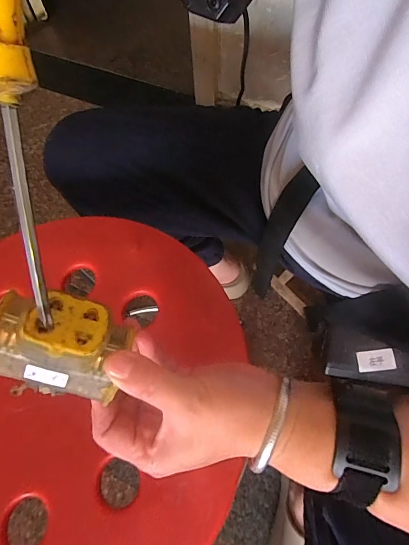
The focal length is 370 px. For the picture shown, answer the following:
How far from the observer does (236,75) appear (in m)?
0.72

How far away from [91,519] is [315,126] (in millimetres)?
302

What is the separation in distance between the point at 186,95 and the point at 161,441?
100.0cm

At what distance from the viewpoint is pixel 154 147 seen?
16.64 inches

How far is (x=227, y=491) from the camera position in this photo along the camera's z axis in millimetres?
293

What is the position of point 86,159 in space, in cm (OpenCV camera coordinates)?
(-13.6, -13.7, 40.9)

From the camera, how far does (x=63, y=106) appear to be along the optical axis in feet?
3.35

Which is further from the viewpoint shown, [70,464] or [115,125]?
[115,125]

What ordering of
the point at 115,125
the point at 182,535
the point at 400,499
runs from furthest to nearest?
the point at 115,125, the point at 182,535, the point at 400,499

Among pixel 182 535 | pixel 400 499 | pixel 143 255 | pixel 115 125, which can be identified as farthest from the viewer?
pixel 115 125

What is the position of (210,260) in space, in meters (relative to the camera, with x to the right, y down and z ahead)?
(0.011, -0.033, 0.659)

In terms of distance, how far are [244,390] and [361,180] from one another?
0.15 metres

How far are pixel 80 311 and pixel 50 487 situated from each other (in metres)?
0.15

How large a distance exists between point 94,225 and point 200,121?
203 millimetres

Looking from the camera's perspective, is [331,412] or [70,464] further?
[70,464]

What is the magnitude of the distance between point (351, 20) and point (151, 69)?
106.6cm

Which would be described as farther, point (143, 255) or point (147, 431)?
point (143, 255)

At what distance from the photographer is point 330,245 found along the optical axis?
352 mm

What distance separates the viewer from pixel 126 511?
292 mm

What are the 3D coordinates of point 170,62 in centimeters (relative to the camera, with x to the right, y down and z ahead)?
(-11.1, -68.2, 106.2)

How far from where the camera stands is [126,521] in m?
0.29

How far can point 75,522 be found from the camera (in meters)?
0.29

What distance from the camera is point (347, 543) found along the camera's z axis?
31.5 cm
